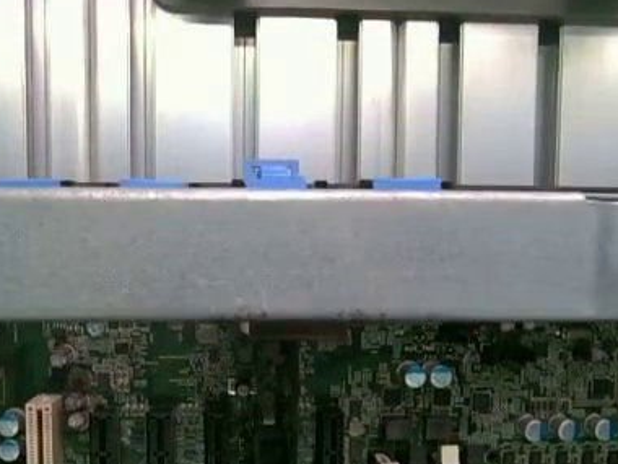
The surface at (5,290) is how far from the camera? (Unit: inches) 3.0 in
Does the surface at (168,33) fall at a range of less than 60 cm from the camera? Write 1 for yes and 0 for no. 1
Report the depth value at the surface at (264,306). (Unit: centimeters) 8.1 cm
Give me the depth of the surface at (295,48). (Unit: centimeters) 25.4 cm
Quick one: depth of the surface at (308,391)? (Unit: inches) 9.1 in
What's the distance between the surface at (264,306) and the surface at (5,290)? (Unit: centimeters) 3.2 cm
